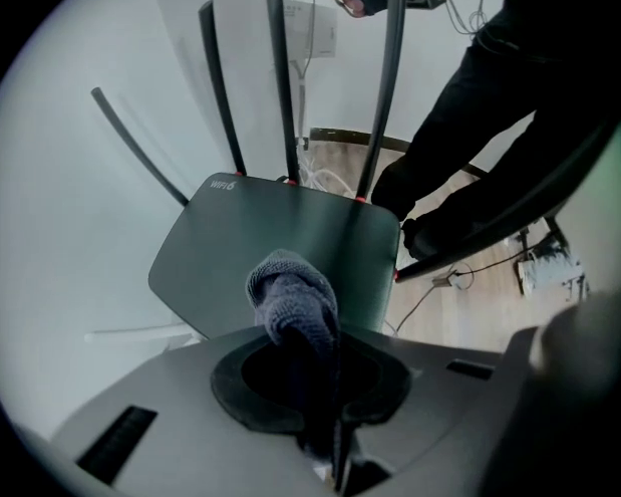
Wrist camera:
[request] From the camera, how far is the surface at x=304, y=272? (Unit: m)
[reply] 0.092
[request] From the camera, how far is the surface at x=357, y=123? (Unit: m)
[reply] 0.715
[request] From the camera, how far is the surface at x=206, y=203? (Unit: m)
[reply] 0.162
